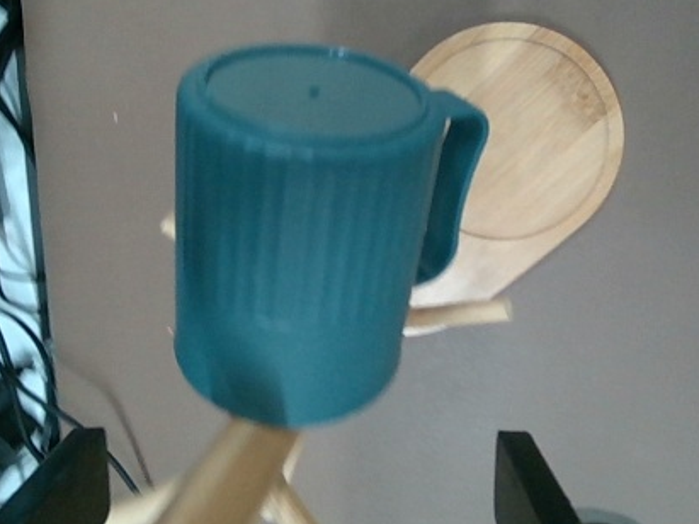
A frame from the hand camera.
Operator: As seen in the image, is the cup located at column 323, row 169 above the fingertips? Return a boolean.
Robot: True
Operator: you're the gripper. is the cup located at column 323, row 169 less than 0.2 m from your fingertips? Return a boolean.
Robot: True
